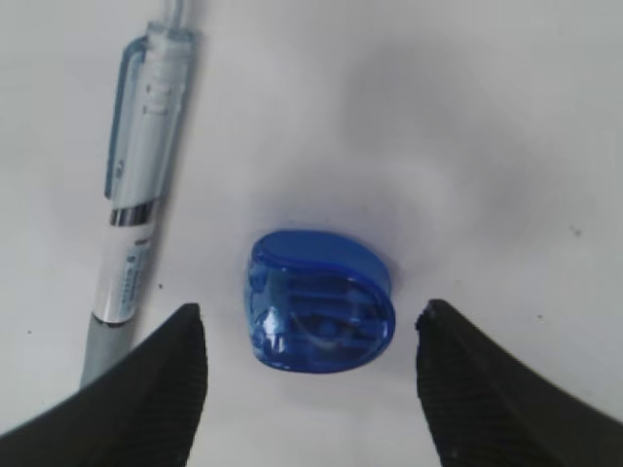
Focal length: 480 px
From the fingertips, the distance to the pen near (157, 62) comes to 7 cm.
